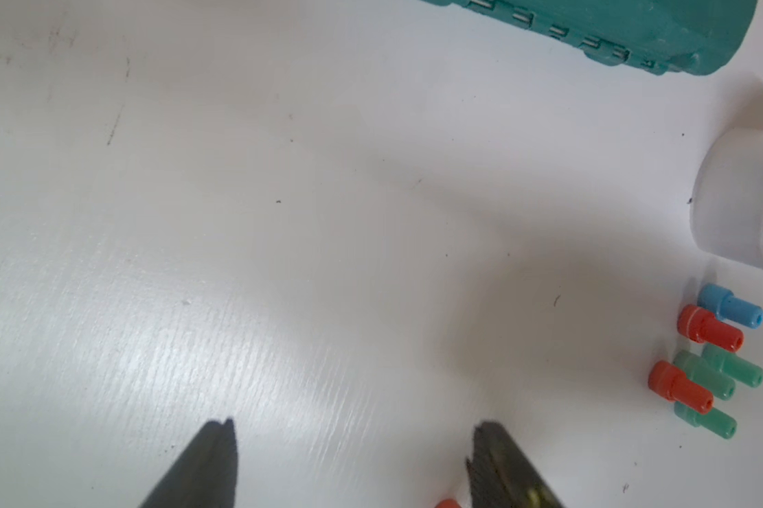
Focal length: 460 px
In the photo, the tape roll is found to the right of the gripper.
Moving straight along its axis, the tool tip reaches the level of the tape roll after 0.225 m.
